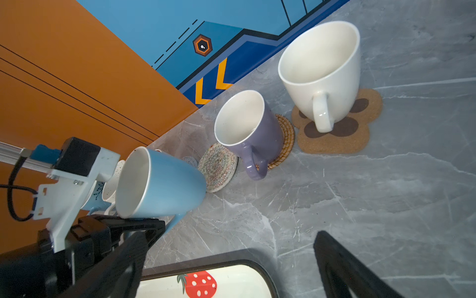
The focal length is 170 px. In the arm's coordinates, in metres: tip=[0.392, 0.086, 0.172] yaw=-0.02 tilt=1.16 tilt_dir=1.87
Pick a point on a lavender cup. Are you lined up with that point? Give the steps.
Lavender cup: pixel (256, 147)
Where the gripper would land if it went straight down: (307, 252)
Error right in the image ≈ -0.020 m
Error up in the image ≈ 0.113 m
Image right, in the arm's axes = (cos(yaw), sin(yaw)) = (cos(-0.02), sin(-0.02)) = (1.000, -0.020)
Image up, in the arm's axes = (-sin(yaw), cos(yaw)) = (0.020, 1.000)
Move = error right × image right + error up × image up = -0.020 × (1.000, -0.020) + 0.113 × (0.020, 1.000) = (-0.018, 0.113) m
Target = tip + move = (0.392, 0.086) + (-0.018, 0.113) = (0.374, 0.199) m
Distance to move = √((-0.018)² + 0.113²) = 0.114 m
Lined up (within 0.02 m)? 0.114 ≥ 0.02, so no
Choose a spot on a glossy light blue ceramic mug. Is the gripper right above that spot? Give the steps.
Glossy light blue ceramic mug: pixel (161, 185)
Where the gripper would land if it went straight down: (307, 252)
Error right in the image ≈ -0.117 m
Error up in the image ≈ 0.064 m
Image right, in the arm's axes = (cos(yaw), sin(yaw)) = (cos(-0.02), sin(-0.02)) = (1.000, -0.020)
Image up, in the arm's axes = (-sin(yaw), cos(yaw)) = (0.020, 1.000)
Move = error right × image right + error up × image up = -0.117 × (1.000, -0.020) + 0.064 × (0.020, 1.000) = (-0.116, 0.066) m
Target = tip + move = (0.392, 0.086) + (-0.116, 0.066) = (0.276, 0.152) m
Distance to move = √((-0.116)² + 0.066²) = 0.133 m
Lined up (within 0.02 m)? 0.133 ≥ 0.02, so no
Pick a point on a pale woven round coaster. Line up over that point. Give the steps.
Pale woven round coaster: pixel (219, 160)
Where the gripper would land if it went straight down: (307, 252)
Error right in the image ≈ -0.139 m
Error up in the image ≈ 0.159 m
Image right, in the arm's axes = (cos(yaw), sin(yaw)) = (cos(-0.02), sin(-0.02)) = (1.000, -0.020)
Image up, in the arm's axes = (-sin(yaw), cos(yaw)) = (0.020, 1.000)
Move = error right × image right + error up × image up = -0.139 × (1.000, -0.020) + 0.159 × (0.020, 1.000) = (-0.136, 0.162) m
Target = tip + move = (0.392, 0.086) + (-0.136, 0.162) = (0.256, 0.248) m
Distance to move = √((-0.136)² + 0.162²) = 0.212 m
Lined up to begin with (within 0.02 m)? 0.212 ≥ 0.02, so no
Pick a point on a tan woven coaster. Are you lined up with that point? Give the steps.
Tan woven coaster: pixel (347, 139)
Where the gripper would land if it went straight down: (307, 252)
Error right in the image ≈ 0.084 m
Error up in the image ≈ 0.118 m
Image right, in the arm's axes = (cos(yaw), sin(yaw)) = (cos(-0.02), sin(-0.02)) = (1.000, -0.020)
Image up, in the arm's axes = (-sin(yaw), cos(yaw)) = (0.020, 1.000)
Move = error right × image right + error up × image up = 0.084 × (1.000, -0.020) + 0.118 × (0.020, 1.000) = (0.086, 0.116) m
Target = tip + move = (0.392, 0.086) + (0.086, 0.116) = (0.478, 0.202) m
Distance to move = √(0.086² + 0.116²) = 0.144 m
Lined up (within 0.02 m)? 0.144 ≥ 0.02, so no
